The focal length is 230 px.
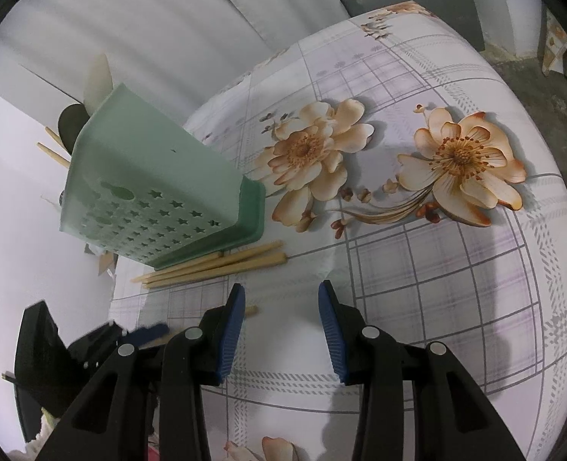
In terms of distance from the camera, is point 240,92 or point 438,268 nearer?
point 438,268

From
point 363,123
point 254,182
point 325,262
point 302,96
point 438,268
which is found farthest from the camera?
point 302,96

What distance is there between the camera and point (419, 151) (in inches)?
4.83

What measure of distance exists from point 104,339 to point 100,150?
0.198 meters

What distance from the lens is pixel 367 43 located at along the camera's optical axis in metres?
0.199

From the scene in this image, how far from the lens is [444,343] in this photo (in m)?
0.080

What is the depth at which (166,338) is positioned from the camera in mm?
206

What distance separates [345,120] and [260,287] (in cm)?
14.7

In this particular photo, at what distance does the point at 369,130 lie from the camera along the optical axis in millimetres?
154

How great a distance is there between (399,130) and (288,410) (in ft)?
0.640

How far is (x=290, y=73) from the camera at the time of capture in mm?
265

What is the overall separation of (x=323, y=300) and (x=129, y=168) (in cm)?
12.4

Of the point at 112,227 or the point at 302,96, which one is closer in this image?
the point at 112,227

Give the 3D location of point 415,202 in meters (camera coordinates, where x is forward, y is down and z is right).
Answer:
(0.115, -0.016, 0.074)

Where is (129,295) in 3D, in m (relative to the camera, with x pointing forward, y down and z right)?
(0.311, 0.106, -0.250)

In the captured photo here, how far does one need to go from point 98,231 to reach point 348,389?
0.777ft

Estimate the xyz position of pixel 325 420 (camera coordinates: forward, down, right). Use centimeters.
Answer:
(9.5, 10.4, 2.4)

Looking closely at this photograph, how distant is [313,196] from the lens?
163 millimetres

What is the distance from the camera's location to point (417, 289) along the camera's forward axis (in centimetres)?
10.0

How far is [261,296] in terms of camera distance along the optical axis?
156mm

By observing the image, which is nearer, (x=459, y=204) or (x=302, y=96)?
(x=459, y=204)

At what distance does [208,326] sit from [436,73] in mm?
238

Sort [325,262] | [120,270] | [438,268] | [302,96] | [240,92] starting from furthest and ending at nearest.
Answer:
[120,270], [240,92], [302,96], [325,262], [438,268]
